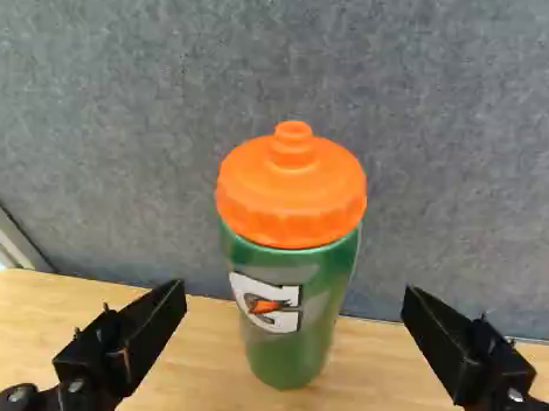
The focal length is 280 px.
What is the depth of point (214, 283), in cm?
32.4
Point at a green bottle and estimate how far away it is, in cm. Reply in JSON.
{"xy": [306, 338], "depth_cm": 17.1}
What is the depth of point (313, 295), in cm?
13.7
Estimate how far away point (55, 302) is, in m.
0.294
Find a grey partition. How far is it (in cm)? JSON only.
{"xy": [468, 110], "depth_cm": 16.7}
